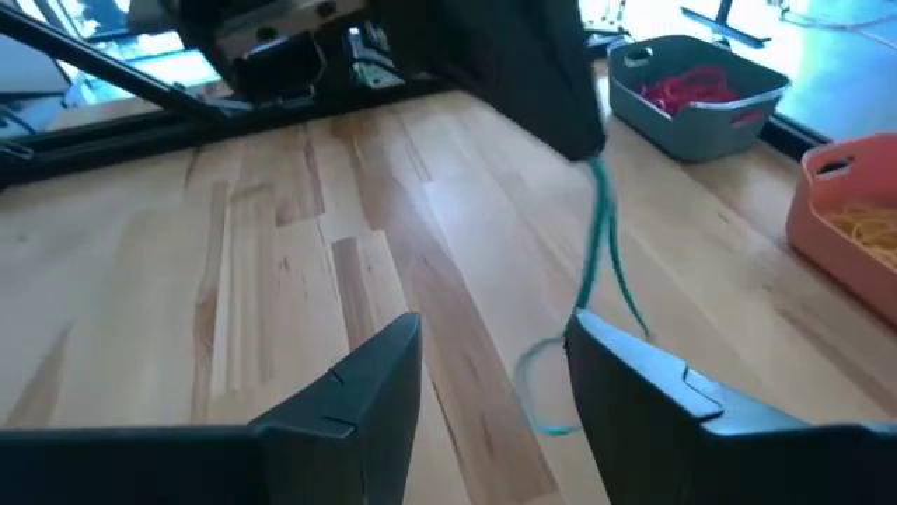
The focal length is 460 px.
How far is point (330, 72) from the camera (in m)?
0.510
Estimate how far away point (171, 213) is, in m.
0.413
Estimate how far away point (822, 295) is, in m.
0.295
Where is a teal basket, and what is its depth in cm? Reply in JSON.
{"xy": [711, 131], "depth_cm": 37.9}
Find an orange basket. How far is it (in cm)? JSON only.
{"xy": [851, 167], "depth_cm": 32.4}
